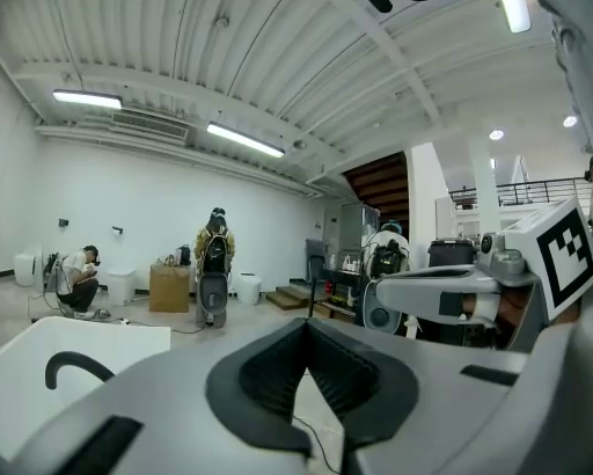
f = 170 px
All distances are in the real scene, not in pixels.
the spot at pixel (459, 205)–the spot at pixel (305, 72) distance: 7.56 m
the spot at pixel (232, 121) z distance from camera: 2.28 m
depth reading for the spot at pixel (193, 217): 2.97 m
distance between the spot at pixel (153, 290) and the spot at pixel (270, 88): 2.98 m
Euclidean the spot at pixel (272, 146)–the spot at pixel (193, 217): 1.91 m
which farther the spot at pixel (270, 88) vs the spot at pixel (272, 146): the spot at pixel (272, 146)
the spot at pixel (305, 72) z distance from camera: 1.42 m
